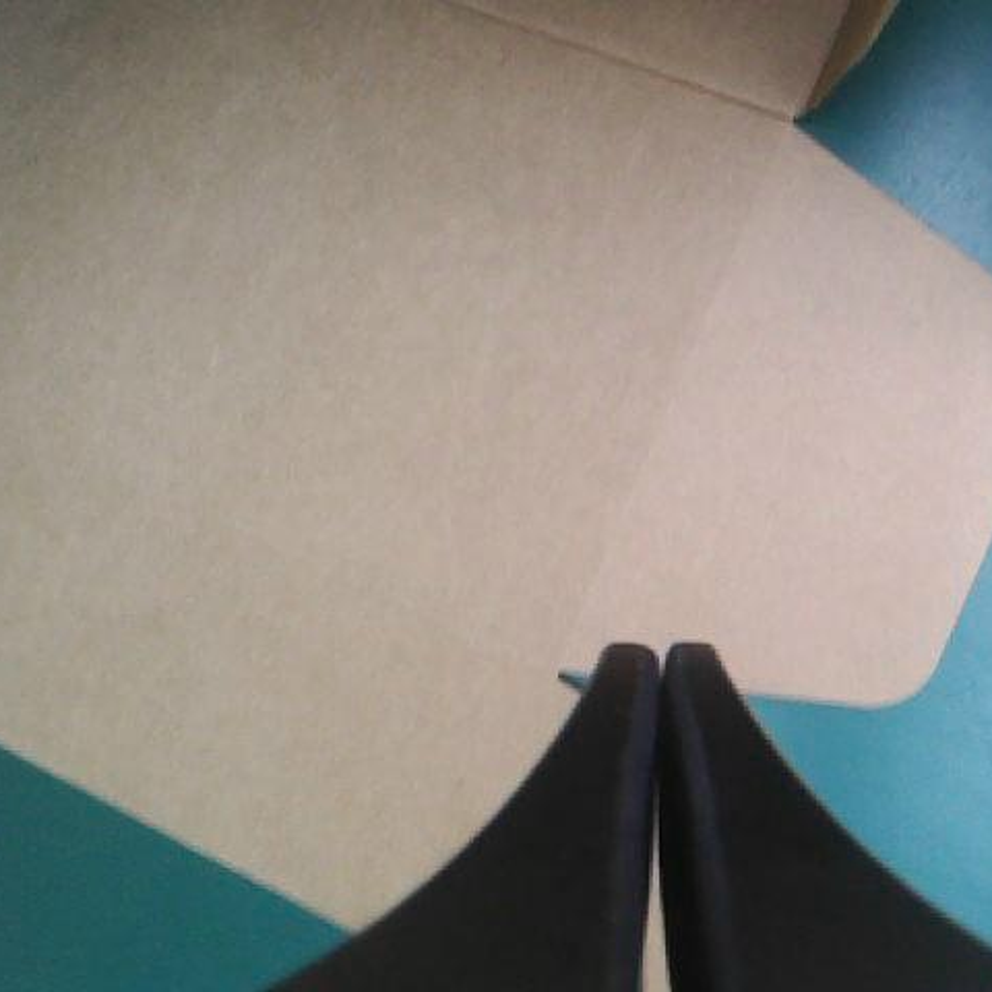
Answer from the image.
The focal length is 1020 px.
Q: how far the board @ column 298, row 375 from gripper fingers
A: 23.4 centimetres
